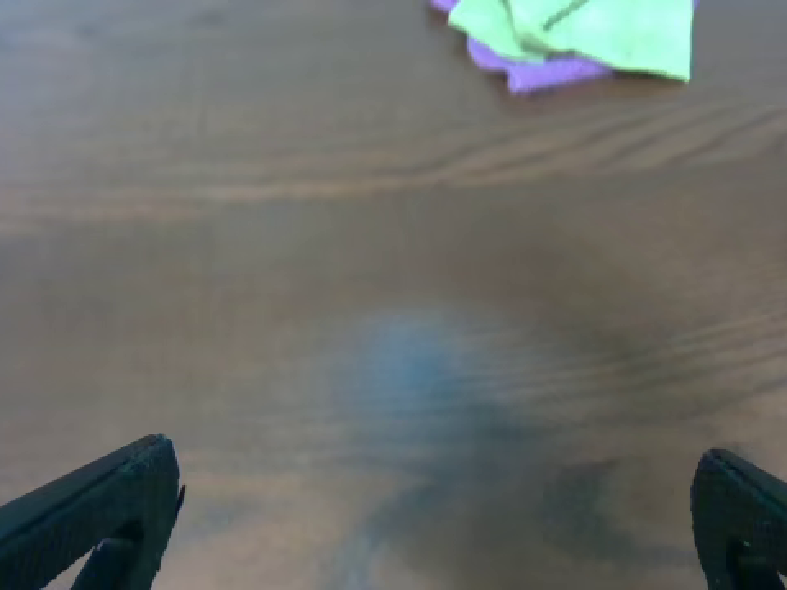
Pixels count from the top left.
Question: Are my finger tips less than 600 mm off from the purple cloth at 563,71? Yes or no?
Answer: Yes

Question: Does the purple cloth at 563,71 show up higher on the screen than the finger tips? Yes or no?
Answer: Yes.

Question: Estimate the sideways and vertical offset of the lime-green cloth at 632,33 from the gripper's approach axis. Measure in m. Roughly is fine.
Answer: Go 0.14 m right and 0.08 m up.

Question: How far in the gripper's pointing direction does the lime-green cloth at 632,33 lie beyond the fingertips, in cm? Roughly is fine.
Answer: Approximately 36 cm.

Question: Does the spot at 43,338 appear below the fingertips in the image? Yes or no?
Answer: No.

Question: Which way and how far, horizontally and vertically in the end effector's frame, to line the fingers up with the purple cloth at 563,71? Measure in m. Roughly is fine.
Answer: It's 0.09 m right and 0.06 m up in the gripper's frame.

